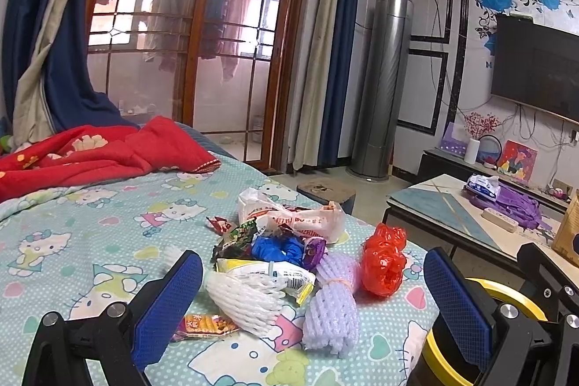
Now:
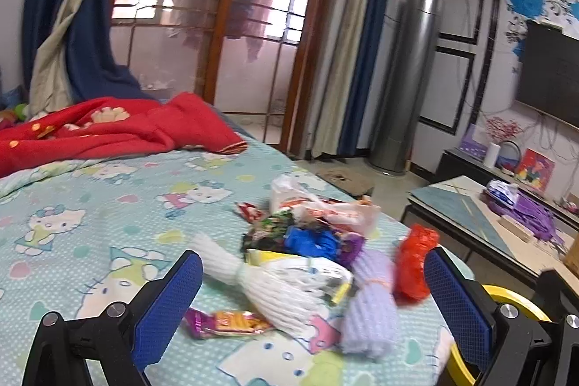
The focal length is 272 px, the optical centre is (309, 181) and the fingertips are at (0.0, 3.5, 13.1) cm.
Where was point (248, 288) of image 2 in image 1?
[214, 293]
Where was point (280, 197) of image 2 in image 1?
[247, 209]
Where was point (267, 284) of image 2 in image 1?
[230, 288]
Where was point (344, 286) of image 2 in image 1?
[307, 287]
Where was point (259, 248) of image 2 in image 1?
[228, 257]
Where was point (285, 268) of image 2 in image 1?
[247, 273]
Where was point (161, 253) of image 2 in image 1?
[139, 268]
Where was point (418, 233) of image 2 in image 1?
[382, 232]
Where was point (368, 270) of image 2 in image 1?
[329, 271]
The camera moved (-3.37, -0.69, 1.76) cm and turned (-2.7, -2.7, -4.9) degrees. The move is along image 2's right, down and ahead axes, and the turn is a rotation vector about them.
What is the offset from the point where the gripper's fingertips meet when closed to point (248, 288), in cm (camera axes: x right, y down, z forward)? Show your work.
Match in image 1: (214, 293)
Lens distortion: too large to triangulate
Depth by eye ≈ 21.5 cm
Right of the camera ≈ -5.2 cm
Down from the camera ≈ 9.2 cm
From the fingertips = (right, down, depth) - fingertips = (-5.2, 9.2, 21.5) - (0.0, 3.5, 13.1) = (-5.2, 5.7, 8.4) cm
If I closed now, would that point be between the fingertips? no
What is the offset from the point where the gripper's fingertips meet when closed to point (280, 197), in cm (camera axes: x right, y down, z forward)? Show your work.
Match in image 1: (247, 209)
Lens distortion: too large to triangulate
Depth by eye ≈ 36.1 cm
Right of the camera = (x - centre x) × depth / focal length = (280 - 309) × 36.1 / 272 = -3.8 cm
Down from the camera = (y - centre y) × depth / focal length = (197 - 181) × 36.1 / 272 = 2.1 cm
From the fingertips = (right, down, depth) - fingertips = (-3.8, 2.1, 36.1) - (0.0, 3.5, 13.1) = (-3.8, -1.4, 23.0) cm
If I closed now, would that point be between the fingertips? no
